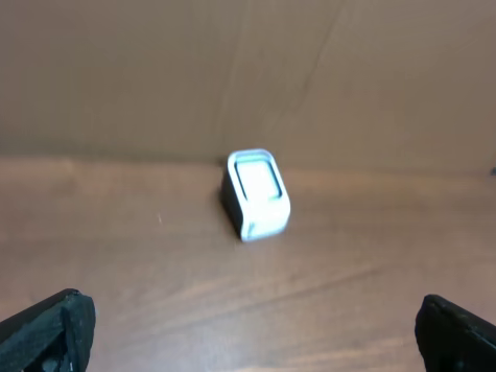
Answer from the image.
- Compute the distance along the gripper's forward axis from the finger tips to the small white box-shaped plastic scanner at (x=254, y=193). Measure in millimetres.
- 413 mm
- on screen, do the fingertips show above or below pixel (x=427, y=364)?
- above
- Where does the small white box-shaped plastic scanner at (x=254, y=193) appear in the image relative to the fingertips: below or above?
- above
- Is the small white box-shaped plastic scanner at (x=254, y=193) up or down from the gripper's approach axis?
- down
